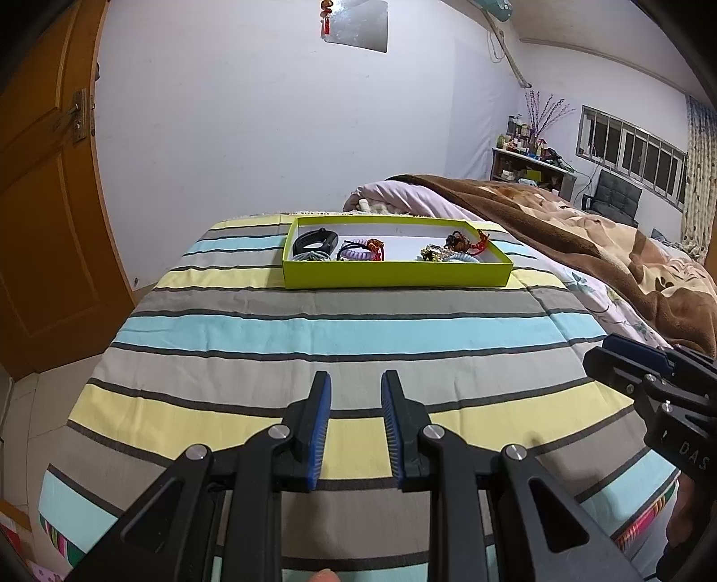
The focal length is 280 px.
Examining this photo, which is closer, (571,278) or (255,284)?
(255,284)

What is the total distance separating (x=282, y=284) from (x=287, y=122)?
3.797ft

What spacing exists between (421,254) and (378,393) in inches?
9.33

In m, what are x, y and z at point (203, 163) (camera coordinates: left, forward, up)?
(0.665, 0.957, 0.636)

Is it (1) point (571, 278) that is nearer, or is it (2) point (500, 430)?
(2) point (500, 430)

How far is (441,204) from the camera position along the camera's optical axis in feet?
2.11

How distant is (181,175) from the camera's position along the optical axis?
3.054 feet

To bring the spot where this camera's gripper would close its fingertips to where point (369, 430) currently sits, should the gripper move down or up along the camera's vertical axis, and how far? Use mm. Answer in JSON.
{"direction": "down", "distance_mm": 46}

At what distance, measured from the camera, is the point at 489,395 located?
0.624 feet

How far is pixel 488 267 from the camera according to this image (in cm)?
29.9

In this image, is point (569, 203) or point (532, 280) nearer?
point (532, 280)

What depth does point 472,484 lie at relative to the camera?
5.5cm

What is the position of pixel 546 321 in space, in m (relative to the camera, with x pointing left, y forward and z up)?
(-0.224, 0.265, -0.016)

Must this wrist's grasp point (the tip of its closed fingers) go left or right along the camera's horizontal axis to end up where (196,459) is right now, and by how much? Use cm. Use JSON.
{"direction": "left", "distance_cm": 4.5}

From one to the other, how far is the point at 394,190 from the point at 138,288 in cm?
124.0

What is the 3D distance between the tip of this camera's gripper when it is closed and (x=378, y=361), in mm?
91

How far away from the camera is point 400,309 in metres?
0.27

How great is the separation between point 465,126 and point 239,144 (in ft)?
5.32

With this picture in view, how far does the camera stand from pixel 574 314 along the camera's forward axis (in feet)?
0.89

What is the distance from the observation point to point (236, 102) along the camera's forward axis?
2.875ft

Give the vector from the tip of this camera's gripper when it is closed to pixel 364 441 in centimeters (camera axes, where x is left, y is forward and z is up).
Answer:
(-0.6, 3.1, -5.1)

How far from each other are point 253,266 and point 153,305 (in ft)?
0.46

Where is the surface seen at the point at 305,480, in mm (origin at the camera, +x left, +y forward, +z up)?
(14, 65, -48)

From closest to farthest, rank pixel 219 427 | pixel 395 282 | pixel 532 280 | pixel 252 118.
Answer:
pixel 219 427 → pixel 395 282 → pixel 532 280 → pixel 252 118

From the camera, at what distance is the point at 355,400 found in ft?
0.62

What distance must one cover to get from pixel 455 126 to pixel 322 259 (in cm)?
194.4

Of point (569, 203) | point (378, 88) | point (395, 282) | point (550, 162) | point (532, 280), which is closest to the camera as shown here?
point (395, 282)
